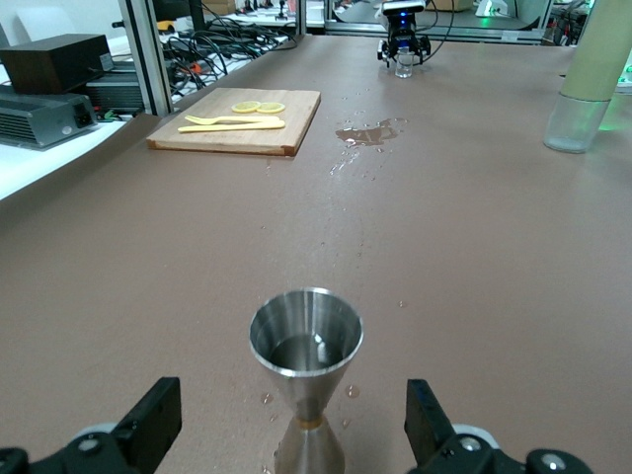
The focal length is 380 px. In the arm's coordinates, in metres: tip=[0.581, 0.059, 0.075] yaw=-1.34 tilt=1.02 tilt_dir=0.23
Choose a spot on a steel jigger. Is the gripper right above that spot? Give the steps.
Steel jigger: at (306, 333)
Where the gripper would land: (298, 414)
Offset right in the picture ~ 0.004 m
Offset up in the picture ~ 0.025 m
Picture right, in the arm's axes = (cos(yaw), sin(yaw)) = (cos(-1.34), sin(-1.34)) = (0.229, -0.973)
Picture up, in the arm's axes = (-sin(yaw), cos(yaw)) = (0.973, 0.229)
Move = offset right * picture right + offset up * picture up = 0.004 * (0.229, -0.973) + 0.025 * (0.973, 0.229) = (0.025, 0.002) m
Goal = tip + move = (0.581, 0.059) + (0.025, 0.002) = (0.606, 0.061) m
Distance to move = sqrt(0.025**2 + 0.002**2) = 0.025 m
Lined up (within 0.02 m)? 0.025 >= 0.02, so no
